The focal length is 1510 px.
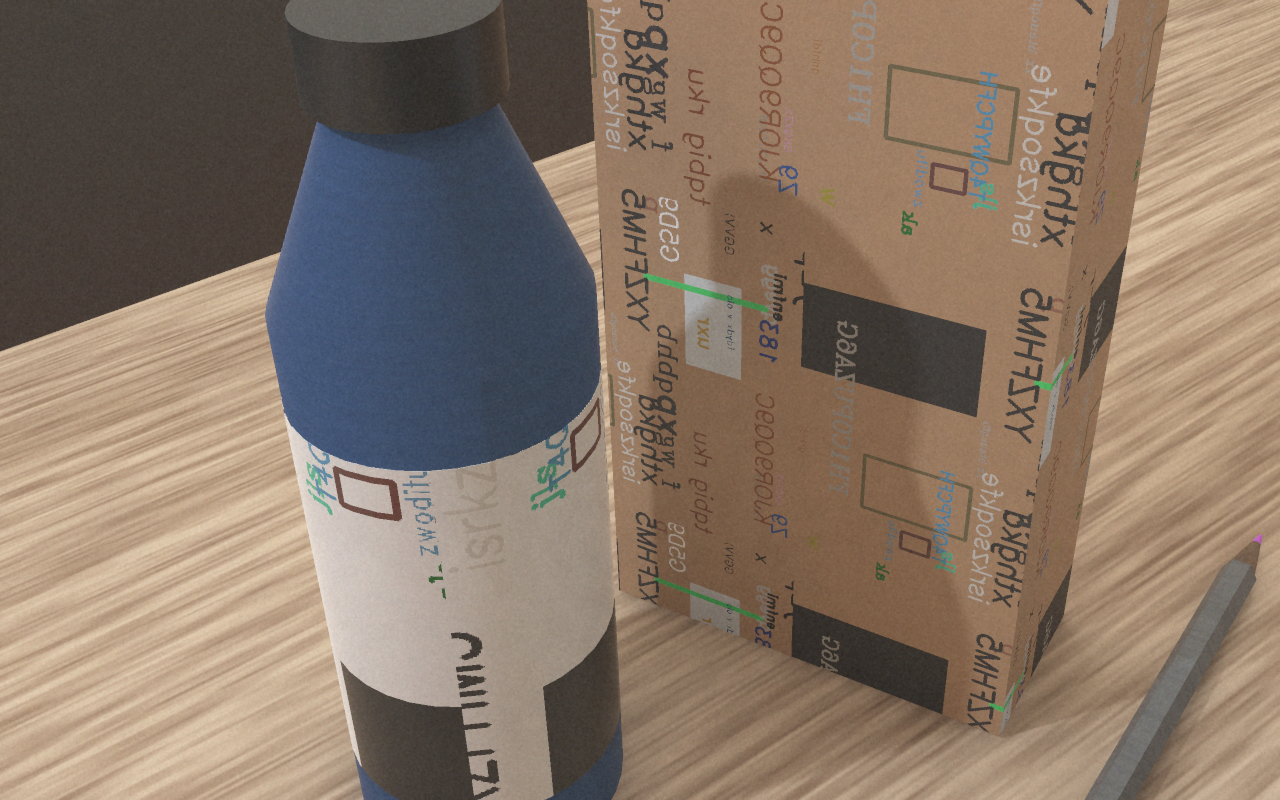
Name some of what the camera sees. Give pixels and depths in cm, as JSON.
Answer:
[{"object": "bottle", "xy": [446, 415], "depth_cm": 21.9}]

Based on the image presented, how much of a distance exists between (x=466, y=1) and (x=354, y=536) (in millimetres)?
83

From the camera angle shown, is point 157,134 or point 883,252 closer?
point 883,252

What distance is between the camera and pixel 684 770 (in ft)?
0.966

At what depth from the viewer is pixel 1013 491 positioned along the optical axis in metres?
0.265

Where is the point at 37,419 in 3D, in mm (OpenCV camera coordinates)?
(-159, 5, 400)

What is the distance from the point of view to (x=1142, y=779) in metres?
0.283

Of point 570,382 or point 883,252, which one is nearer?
point 570,382

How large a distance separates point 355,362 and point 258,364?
21.3cm

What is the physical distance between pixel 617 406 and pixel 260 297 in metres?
0.181

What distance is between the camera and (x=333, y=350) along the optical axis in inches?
8.55

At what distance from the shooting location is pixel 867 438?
0.277 meters

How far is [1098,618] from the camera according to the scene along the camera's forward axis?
1.067ft

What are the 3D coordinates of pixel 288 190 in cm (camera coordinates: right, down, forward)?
(-13.5, -8.1, 58.2)

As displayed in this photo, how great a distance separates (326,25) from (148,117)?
1.181 feet

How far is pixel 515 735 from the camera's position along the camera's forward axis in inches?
10.18

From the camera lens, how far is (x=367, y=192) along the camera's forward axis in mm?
210

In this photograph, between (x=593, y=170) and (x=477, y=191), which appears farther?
(x=593, y=170)
